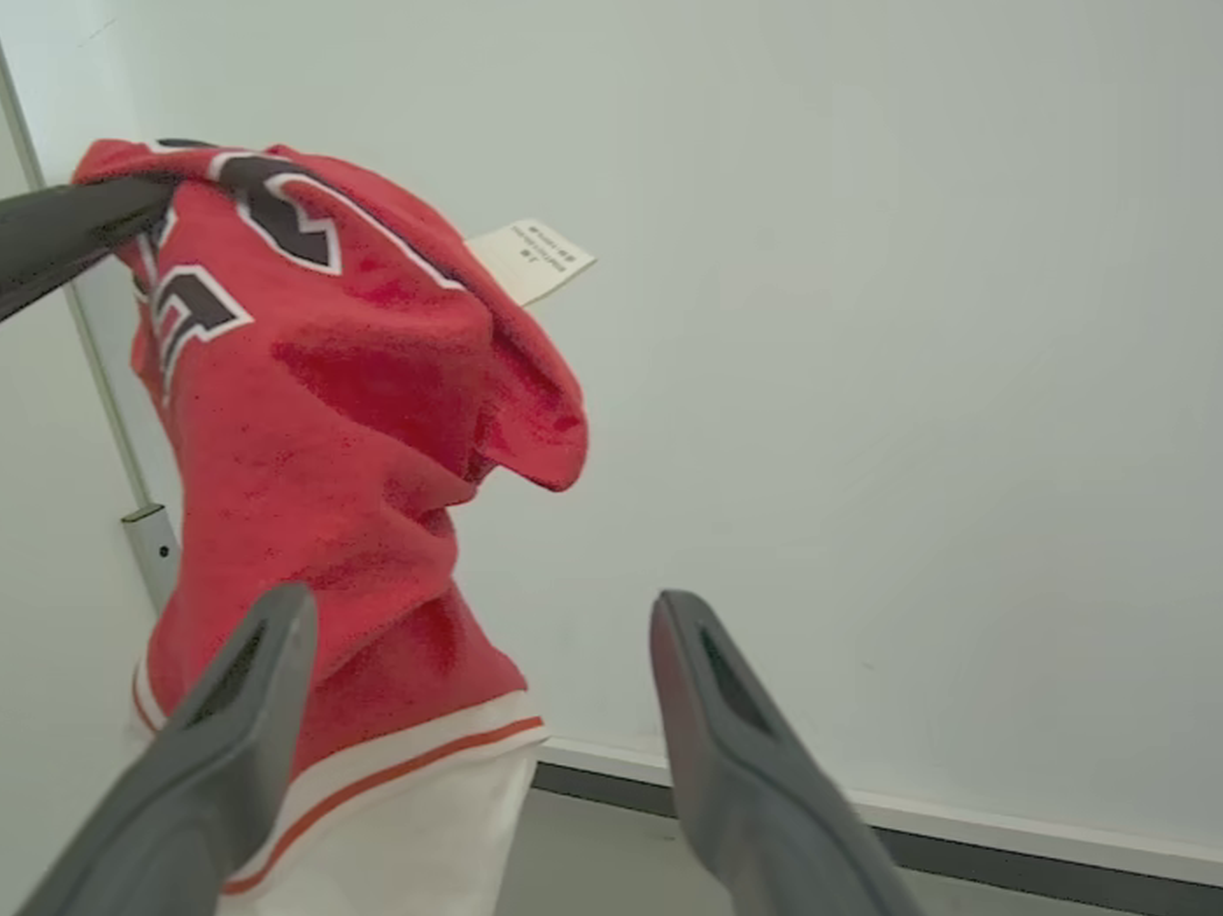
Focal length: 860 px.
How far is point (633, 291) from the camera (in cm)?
65.9
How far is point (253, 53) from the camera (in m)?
0.737
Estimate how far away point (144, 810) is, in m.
0.072
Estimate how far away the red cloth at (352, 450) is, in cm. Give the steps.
Actual size ≈ 13.4 cm
Endpoints: (310, 156), (393, 732)
Size in the image = √((393 - 310)² + (732 - 156)²) = 582 px
Distance = focal length × actual size / size in the image = 860 × 13.4 / 582 = 19.8 cm
